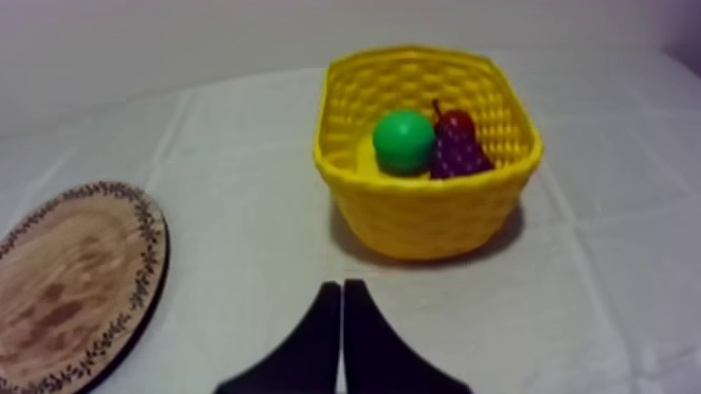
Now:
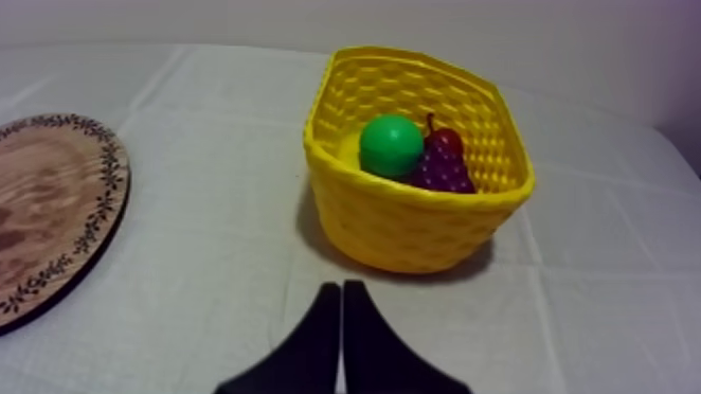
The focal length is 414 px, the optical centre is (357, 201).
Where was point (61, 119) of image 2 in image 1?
[90, 188]
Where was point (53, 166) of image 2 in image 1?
[93, 234]
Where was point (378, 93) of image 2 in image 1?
[380, 92]
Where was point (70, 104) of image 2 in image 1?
[95, 171]
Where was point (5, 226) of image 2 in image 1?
[62, 299]
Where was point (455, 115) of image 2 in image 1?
[460, 95]
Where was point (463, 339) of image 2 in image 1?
[508, 310]
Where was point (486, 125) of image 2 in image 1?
[490, 97]
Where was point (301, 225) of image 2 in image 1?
[335, 234]
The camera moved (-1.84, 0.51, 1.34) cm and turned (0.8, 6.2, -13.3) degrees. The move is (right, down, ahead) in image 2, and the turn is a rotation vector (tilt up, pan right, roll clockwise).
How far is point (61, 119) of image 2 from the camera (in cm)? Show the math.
In image 1: (90, 188)
Lens distortion: too large to triangulate
Estimated depth ~ 39.2 cm
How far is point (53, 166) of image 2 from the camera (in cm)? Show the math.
In image 1: (93, 234)
Lens distortion: too large to triangulate
Estimated depth ~ 34.8 cm
